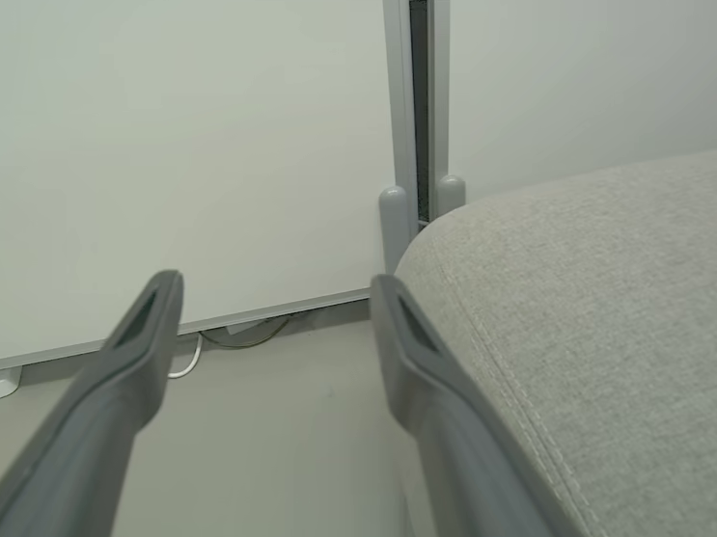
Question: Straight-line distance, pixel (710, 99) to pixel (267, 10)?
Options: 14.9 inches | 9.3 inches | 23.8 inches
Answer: 23.8 inches

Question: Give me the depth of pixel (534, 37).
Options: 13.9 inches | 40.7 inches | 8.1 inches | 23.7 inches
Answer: 23.7 inches

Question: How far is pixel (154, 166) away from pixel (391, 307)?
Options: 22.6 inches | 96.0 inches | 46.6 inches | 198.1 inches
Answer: 22.6 inches

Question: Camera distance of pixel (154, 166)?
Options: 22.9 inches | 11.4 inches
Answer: 22.9 inches

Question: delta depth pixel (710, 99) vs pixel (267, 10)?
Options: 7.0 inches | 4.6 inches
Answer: 7.0 inches

